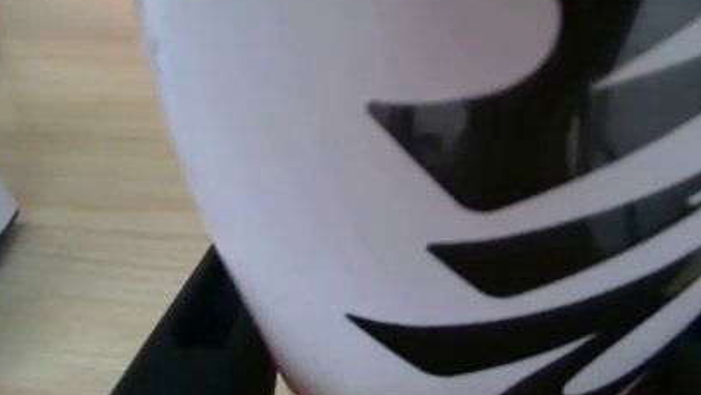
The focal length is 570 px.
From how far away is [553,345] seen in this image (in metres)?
0.062

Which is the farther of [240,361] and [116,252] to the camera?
[116,252]

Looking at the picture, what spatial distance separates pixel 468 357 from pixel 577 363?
0.014m

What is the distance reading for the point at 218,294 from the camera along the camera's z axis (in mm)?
95

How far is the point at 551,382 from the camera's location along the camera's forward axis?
68mm

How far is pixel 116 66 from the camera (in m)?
0.356

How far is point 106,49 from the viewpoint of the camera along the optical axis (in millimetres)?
372

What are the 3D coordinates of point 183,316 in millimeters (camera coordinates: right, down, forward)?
(-25, 18, 90)

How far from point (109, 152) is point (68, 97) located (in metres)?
0.067

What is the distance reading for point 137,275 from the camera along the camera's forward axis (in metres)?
0.230

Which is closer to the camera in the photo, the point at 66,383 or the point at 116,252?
the point at 66,383

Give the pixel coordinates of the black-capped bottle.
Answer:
(539, 150)

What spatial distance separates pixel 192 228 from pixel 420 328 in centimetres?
20.0

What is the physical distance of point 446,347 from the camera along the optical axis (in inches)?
2.48

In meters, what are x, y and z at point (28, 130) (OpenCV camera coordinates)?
(-0.167, -0.035, 0.311)

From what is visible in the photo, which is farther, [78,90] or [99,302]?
[78,90]

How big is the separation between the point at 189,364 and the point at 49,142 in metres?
0.261

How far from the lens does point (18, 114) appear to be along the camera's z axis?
322mm
